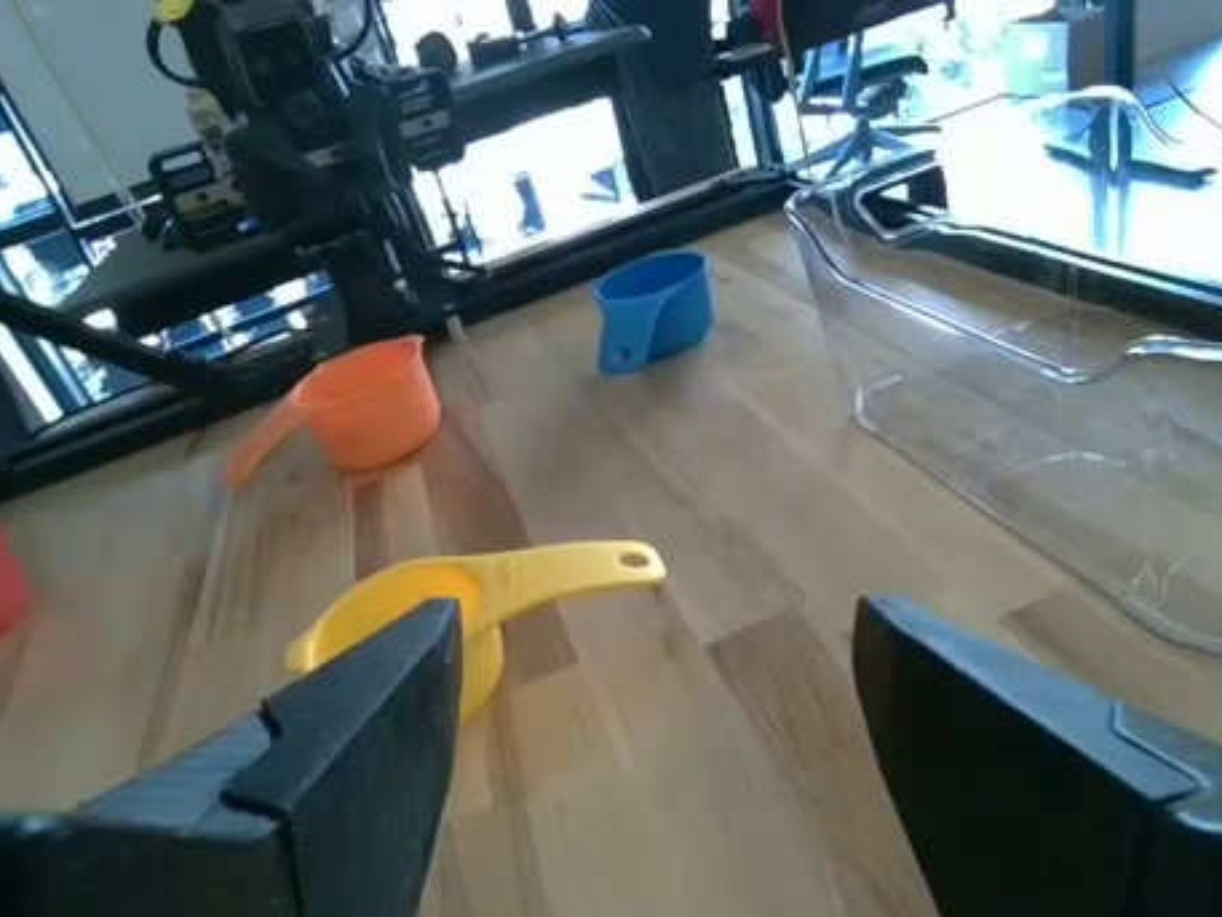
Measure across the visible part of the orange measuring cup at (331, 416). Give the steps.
Physical span: about 11.7 cm
Endpoints: (244, 438), (433, 391)
Apparent span = sqrt((433 - 244)^2 + (438 - 391)^2) = 195 px
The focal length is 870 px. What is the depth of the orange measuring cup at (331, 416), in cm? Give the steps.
Distance from the camera = focal length * physical span / apparent span = 870 * 11.7 / 195 = 52.2 cm
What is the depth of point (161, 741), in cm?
36.7
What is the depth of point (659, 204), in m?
0.801
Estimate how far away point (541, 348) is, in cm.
63.3
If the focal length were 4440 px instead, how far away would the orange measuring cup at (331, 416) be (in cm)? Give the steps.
Distance from the camera = focal length * physical span / apparent span = 4440 * 11.7 / 195 = 266.4 cm
